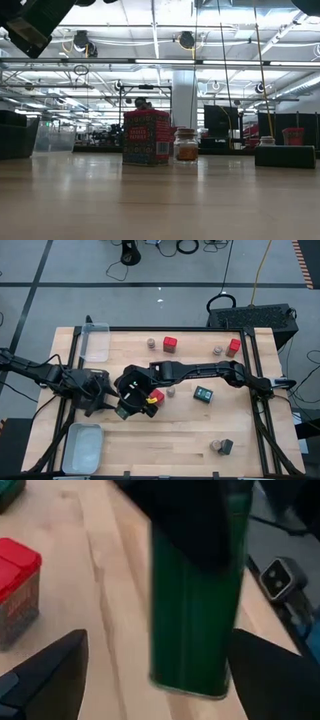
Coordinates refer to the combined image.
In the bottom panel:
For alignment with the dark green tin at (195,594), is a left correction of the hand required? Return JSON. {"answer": false}
